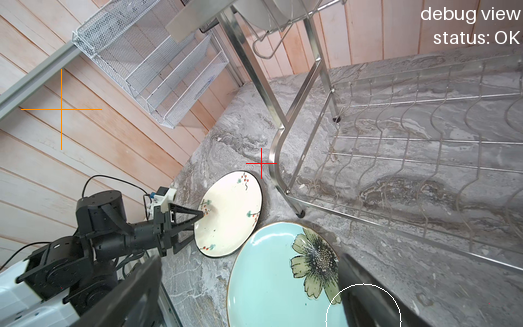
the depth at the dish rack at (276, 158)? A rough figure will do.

I'd estimate 0.28 m.

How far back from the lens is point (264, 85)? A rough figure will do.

0.23 m or so.

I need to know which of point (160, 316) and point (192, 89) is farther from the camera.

It's point (192, 89).

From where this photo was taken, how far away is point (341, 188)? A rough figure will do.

That's 0.34 m.

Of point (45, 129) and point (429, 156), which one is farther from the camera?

Point (45, 129) is more distant.

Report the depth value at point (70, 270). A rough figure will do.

Looks like 0.29 m.

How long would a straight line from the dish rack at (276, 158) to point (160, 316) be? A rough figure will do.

About 0.39 m.

